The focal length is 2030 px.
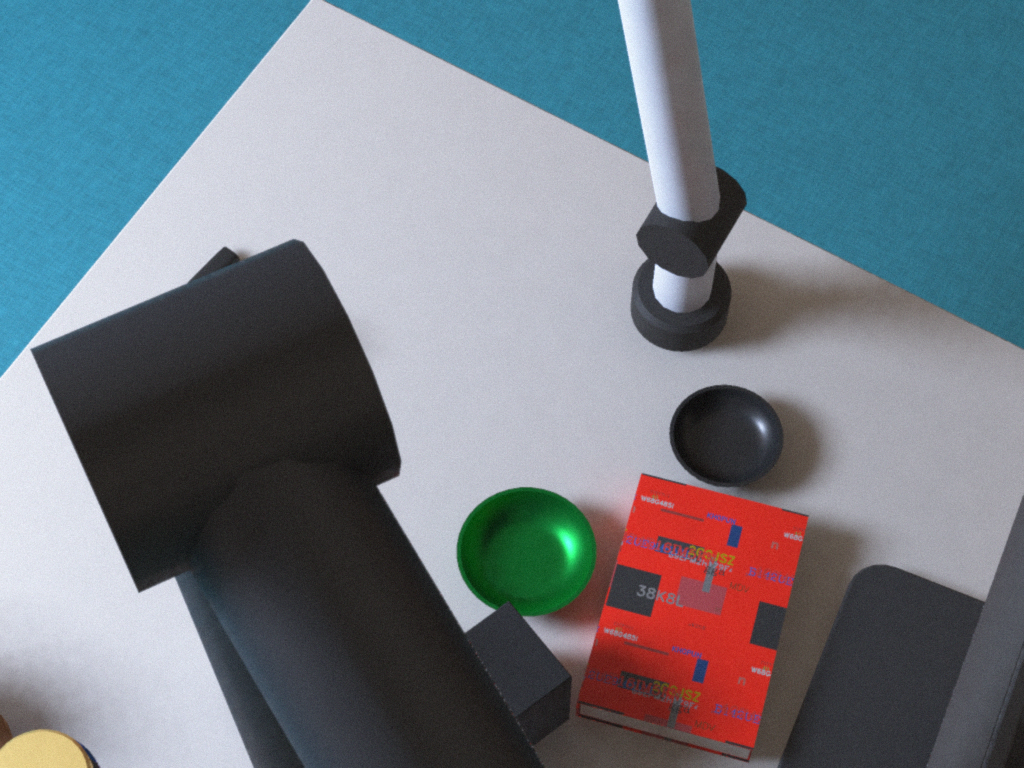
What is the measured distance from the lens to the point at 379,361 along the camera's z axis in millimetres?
1486

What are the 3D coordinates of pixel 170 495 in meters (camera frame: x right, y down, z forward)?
(-0.112, 0.037, 0.666)

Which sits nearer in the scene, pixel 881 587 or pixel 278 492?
pixel 278 492

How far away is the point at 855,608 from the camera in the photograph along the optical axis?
1.385 meters

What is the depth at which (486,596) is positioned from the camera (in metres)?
1.383

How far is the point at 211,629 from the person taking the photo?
774 mm

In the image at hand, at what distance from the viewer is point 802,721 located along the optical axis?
1.348 metres

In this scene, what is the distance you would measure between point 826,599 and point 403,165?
468mm

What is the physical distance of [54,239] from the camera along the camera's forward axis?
7.803 feet

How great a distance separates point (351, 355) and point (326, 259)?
0.859 metres

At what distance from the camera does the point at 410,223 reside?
5.057 feet

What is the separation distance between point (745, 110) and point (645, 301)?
3.427 ft

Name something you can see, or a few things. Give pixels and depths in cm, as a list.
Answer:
- bowl [726,436]: 145.2 cm

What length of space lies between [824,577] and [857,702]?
3.75 inches

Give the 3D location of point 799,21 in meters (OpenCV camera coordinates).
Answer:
(0.357, -0.450, 2.522)

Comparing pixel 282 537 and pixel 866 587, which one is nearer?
pixel 282 537

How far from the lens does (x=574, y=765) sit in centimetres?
134.5
